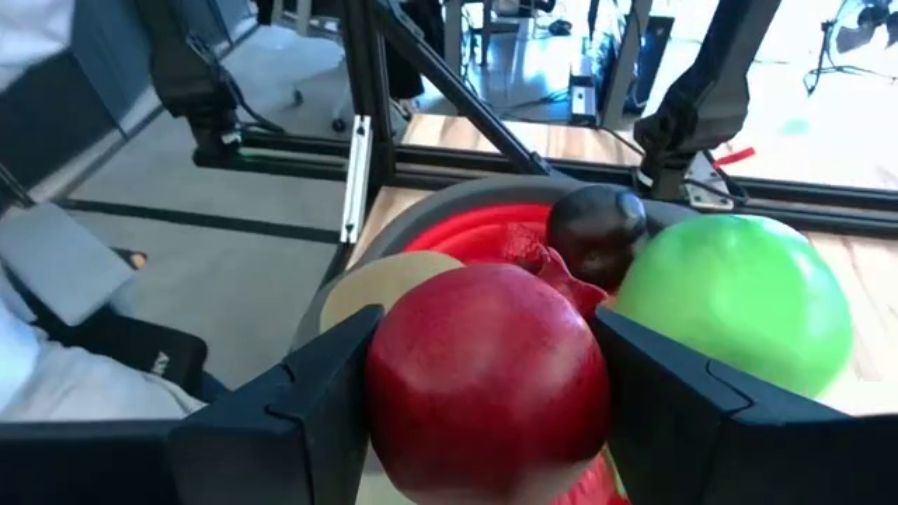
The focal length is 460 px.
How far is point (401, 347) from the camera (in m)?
0.083
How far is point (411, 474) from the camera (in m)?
0.081
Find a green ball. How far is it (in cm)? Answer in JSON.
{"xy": [731, 288], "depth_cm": 15.6}
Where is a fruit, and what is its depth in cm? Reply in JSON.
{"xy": [487, 376], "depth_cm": 7.7}
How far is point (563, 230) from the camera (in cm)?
25.4
